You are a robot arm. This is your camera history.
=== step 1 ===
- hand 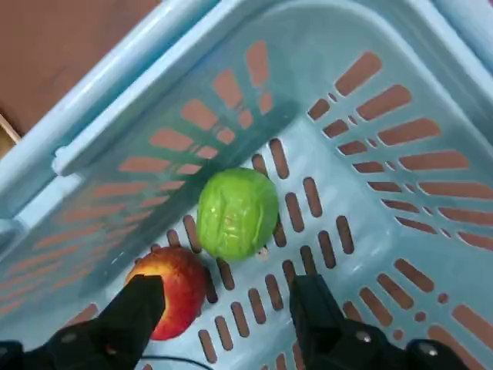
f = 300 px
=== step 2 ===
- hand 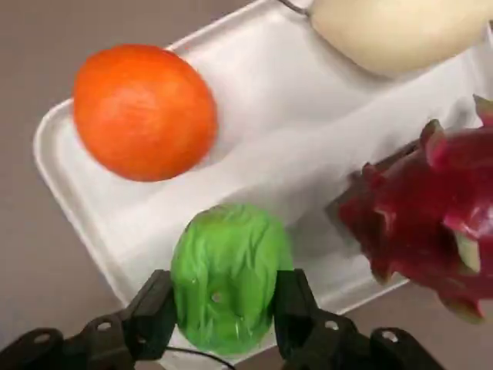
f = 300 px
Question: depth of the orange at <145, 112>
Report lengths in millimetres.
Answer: 134

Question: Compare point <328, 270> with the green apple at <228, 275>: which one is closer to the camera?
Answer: green apple at <228, 275>

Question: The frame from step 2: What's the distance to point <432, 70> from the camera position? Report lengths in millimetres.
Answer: 206

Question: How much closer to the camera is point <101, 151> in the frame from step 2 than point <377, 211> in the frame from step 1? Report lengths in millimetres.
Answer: 130

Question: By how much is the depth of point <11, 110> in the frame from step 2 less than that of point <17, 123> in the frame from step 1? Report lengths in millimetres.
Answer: 85

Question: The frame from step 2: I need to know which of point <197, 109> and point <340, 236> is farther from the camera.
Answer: point <340, 236>

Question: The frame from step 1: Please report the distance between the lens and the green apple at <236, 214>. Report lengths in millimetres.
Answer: 211

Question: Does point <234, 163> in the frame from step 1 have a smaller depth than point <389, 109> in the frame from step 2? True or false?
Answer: False.

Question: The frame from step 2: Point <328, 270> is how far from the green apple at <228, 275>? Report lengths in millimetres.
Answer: 128

